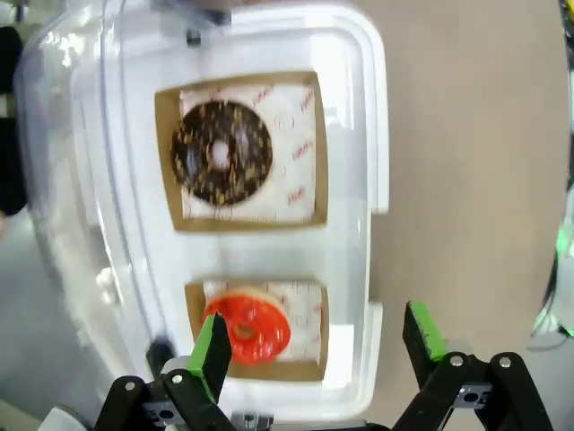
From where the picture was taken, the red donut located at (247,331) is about 13.0 in away.
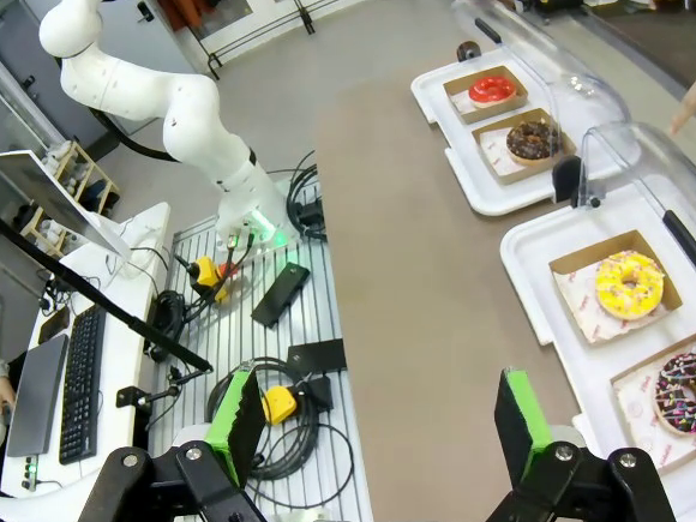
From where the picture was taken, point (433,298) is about 23.8 in away.
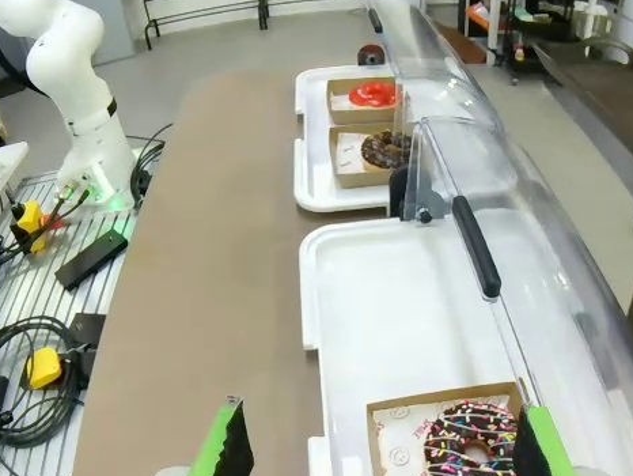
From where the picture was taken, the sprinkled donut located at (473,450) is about 14.6 in away.
